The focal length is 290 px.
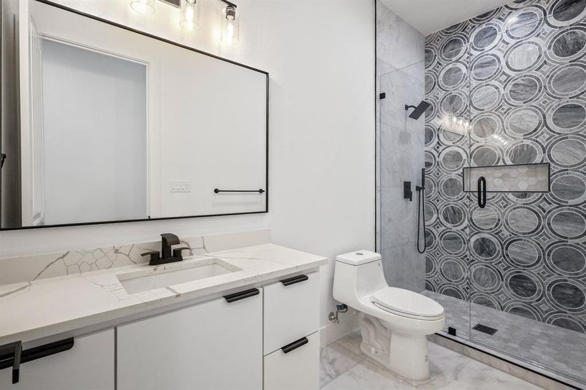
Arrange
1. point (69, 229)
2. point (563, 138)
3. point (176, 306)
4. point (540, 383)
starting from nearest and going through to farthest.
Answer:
point (176, 306)
point (69, 229)
point (540, 383)
point (563, 138)

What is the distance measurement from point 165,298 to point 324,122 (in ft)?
5.38

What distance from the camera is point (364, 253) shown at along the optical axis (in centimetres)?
225

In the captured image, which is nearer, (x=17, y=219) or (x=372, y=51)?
(x=17, y=219)

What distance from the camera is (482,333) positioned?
7.41 feet

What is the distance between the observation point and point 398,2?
104 inches

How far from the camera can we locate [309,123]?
204 centimetres

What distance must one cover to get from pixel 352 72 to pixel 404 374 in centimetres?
219

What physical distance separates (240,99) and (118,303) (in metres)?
1.17

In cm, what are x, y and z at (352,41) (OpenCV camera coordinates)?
(48, -124, 237)

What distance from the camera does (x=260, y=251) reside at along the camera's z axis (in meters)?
1.54

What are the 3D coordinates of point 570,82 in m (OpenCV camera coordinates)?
(2.16, -0.87, 2.28)

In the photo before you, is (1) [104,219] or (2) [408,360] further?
(2) [408,360]

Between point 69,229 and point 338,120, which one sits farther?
point 338,120

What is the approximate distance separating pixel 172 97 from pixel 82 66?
35 cm

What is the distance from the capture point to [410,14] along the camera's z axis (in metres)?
2.81

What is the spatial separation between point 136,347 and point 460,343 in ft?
7.24

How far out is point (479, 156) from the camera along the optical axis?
2717 mm

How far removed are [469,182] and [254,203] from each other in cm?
221

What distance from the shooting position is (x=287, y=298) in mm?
1240

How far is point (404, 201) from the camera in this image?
2.74 m

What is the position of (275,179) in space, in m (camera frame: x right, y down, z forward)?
(-0.11, -0.10, 1.83)

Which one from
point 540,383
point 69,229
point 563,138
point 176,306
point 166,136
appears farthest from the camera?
point 563,138
